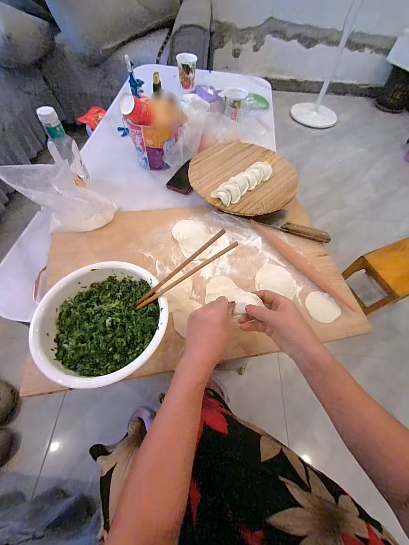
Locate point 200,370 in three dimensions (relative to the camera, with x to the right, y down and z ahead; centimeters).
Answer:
(-0.6, 14.9, 34.7)

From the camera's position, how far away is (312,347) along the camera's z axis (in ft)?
1.09

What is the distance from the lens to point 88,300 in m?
0.42

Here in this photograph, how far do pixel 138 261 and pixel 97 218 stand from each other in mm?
165

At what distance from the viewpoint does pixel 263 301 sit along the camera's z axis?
0.41 meters

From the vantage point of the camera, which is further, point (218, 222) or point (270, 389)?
point (270, 389)

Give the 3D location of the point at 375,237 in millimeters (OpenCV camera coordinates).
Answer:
(996, -206, 1325)

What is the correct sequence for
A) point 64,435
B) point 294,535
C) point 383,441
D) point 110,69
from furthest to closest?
1. point 110,69
2. point 64,435
3. point 294,535
4. point 383,441

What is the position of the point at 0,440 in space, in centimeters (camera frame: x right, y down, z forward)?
(-67.1, 55.4, 74.9)

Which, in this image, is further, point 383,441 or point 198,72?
point 198,72

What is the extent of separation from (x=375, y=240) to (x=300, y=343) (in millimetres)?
1329

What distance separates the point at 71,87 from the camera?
150.8 centimetres

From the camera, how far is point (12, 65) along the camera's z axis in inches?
47.09

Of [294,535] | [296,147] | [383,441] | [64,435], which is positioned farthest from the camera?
[296,147]

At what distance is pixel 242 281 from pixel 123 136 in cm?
76.8

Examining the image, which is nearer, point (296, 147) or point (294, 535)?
point (294, 535)

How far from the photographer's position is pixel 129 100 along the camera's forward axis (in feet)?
1.90

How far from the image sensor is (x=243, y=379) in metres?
0.88

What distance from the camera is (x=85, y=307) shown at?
402 mm

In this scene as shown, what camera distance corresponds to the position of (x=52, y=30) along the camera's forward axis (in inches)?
51.76

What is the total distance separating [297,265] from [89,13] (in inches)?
68.53

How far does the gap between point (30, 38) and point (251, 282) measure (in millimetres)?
1792

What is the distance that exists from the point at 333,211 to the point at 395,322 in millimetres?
745
